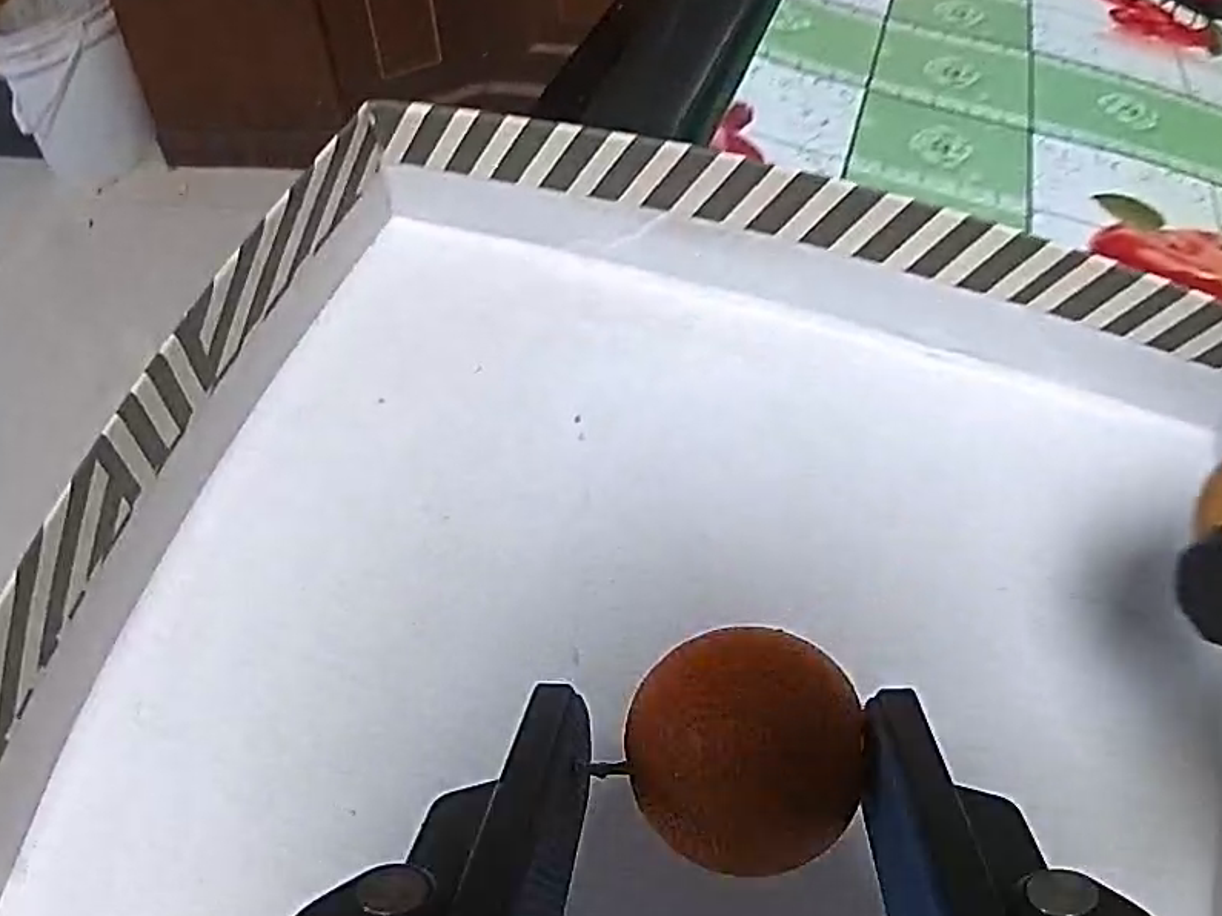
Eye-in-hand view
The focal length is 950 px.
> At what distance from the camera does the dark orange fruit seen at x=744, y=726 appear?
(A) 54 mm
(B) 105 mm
B
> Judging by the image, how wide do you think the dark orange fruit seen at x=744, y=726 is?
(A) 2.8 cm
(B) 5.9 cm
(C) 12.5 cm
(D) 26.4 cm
A
